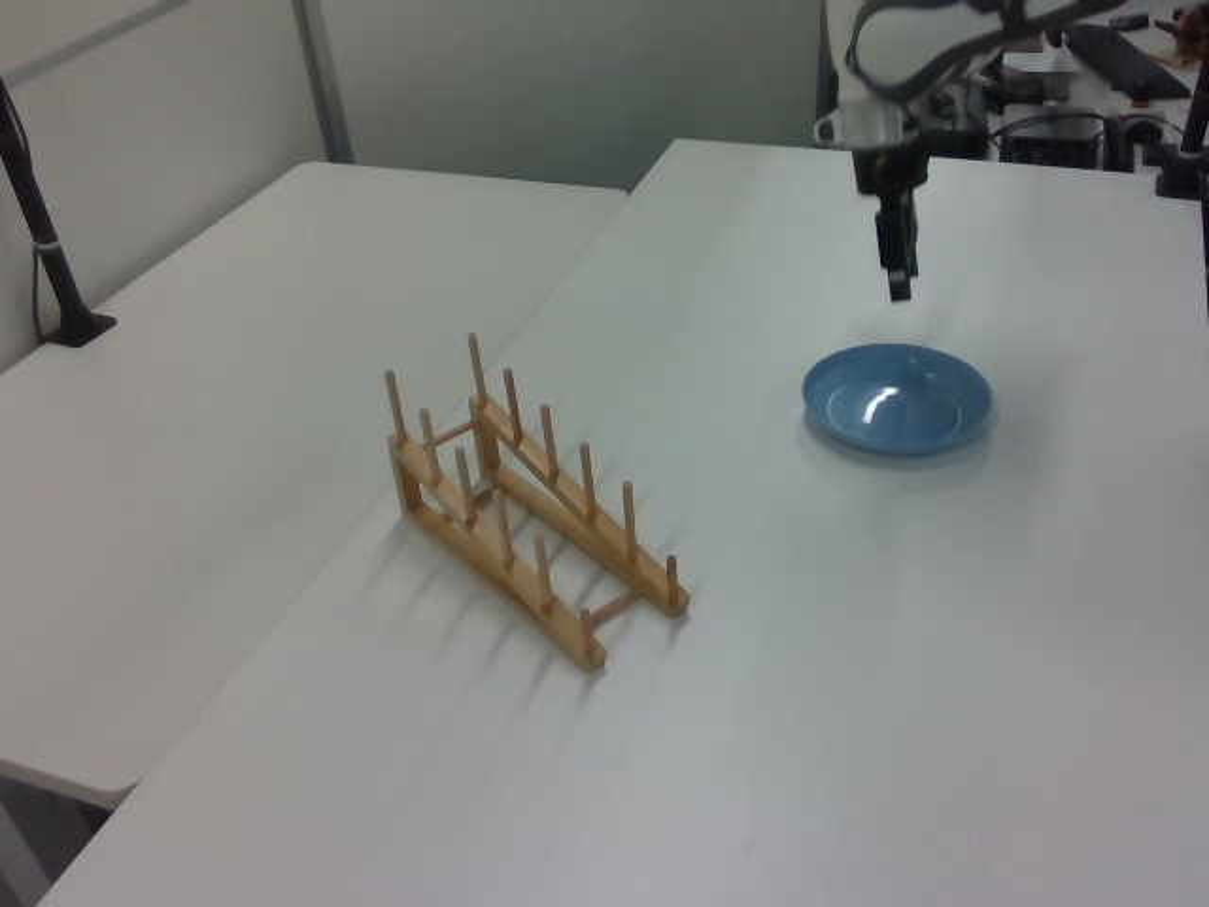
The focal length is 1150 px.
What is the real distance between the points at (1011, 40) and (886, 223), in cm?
24.2
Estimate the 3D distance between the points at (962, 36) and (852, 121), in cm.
19.5
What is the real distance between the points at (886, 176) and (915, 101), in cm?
7.9
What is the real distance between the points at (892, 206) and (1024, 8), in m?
0.275
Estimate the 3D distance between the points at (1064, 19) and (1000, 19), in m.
0.052
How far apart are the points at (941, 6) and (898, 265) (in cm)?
27.6
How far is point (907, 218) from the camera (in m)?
1.235
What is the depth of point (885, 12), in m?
1.043
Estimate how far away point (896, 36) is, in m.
1.038
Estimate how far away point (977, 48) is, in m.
1.013
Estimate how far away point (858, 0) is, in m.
1.143
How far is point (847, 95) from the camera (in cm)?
119.3
